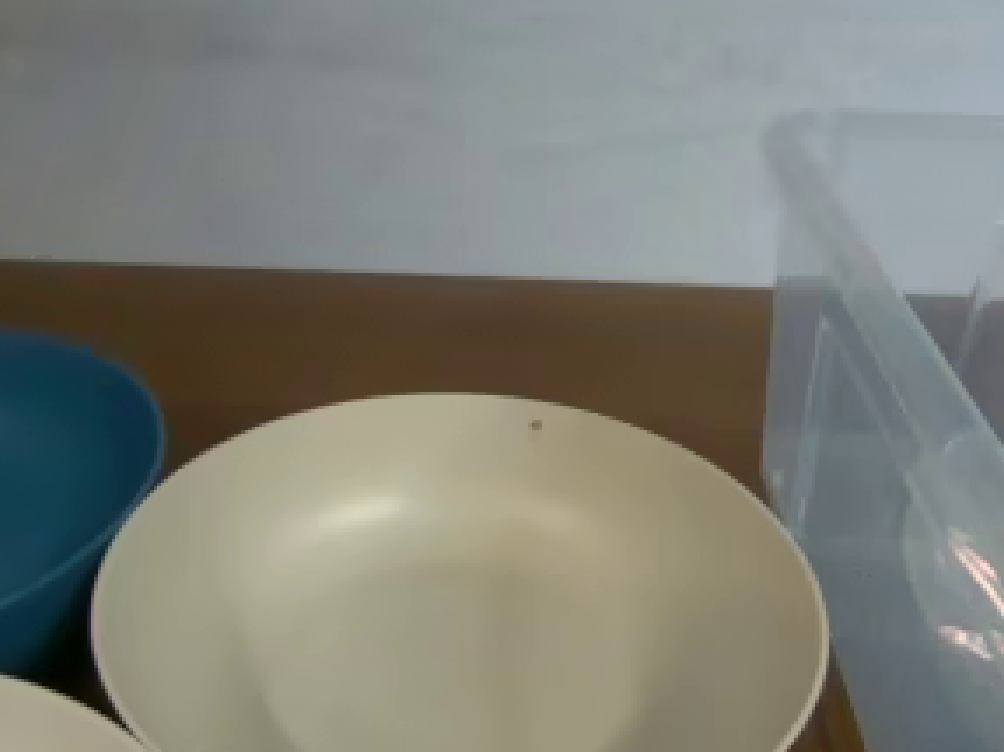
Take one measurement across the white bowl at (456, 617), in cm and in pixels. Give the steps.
Actual span: about 18.4 cm
Opposite edges: (99, 657), (827, 657)
Span in the image = 827 - 99 = 728 px
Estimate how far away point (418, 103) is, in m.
0.58
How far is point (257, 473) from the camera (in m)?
0.37
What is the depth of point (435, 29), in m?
0.56
